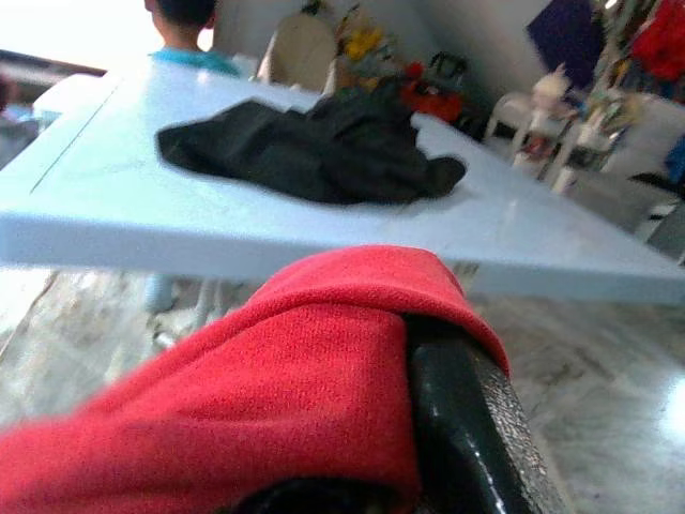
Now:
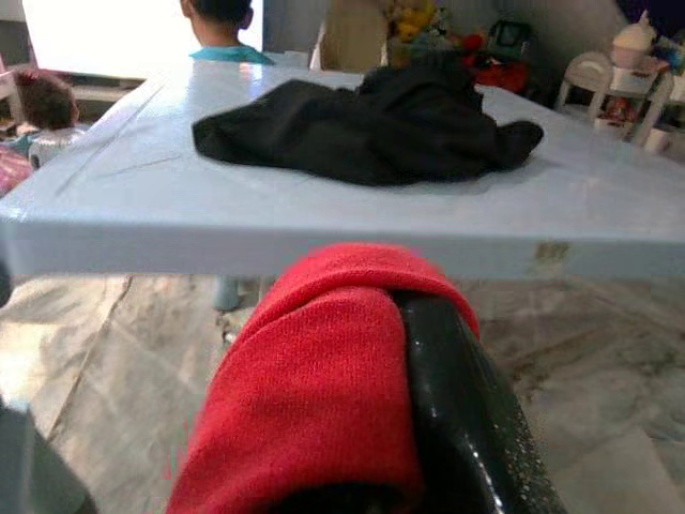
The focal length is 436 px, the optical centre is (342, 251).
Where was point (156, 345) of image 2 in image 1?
[81, 344]
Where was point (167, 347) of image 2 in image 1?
[93, 346]
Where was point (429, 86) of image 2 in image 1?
[373, 119]
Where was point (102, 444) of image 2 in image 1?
hidden
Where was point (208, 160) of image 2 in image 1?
[171, 167]
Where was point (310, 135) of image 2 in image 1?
[267, 154]
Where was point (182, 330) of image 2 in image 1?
[110, 329]
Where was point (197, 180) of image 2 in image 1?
[163, 187]
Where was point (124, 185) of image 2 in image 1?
[96, 187]
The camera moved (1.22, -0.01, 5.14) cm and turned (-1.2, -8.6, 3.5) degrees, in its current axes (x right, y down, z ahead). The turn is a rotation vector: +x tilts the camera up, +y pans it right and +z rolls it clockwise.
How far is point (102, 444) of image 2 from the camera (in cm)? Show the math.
In image 1: hidden, so can't triangulate
Estimated depth ≈ 89.0 cm
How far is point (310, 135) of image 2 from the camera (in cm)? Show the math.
In image 1: (267, 154)
Lens distortion: small
Corrected for the turn = (267, 154) rotated by (1.2, 8.6, -3.5) degrees = (327, 149)
Disparity in x = 327 − 310 = 17 px
Pixels from centre = 327 − 342 = -15 px
Depth = (focal length × move right − pixels from centre × move ahead) / disparity = (436 × 1.22 − (-15) × 5.14) / 17 = (531.92 − (-77.1)) / 17 = 609.02 / 17 = 35.8 cm
